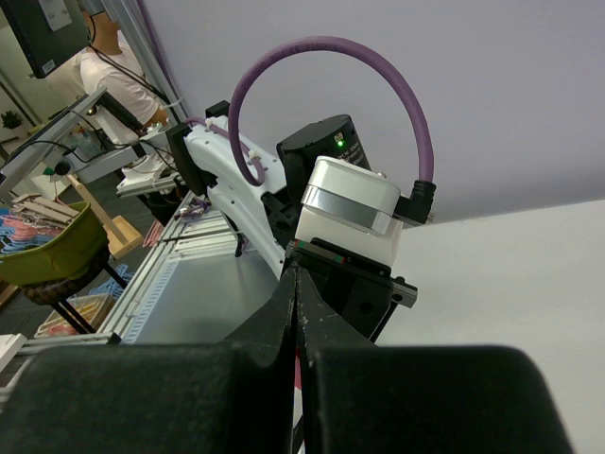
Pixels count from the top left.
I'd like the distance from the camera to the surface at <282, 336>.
approx. 84 mm
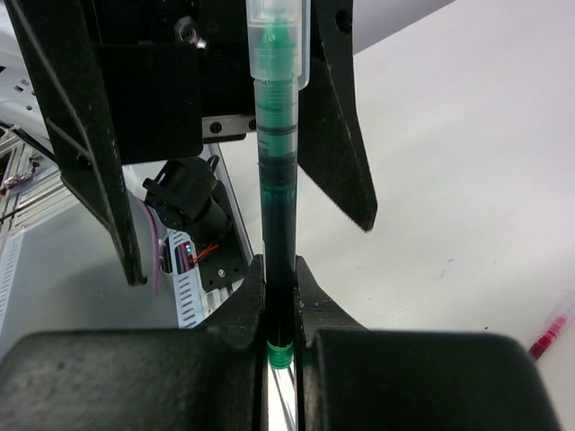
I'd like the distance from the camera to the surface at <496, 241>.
approx. 394 mm
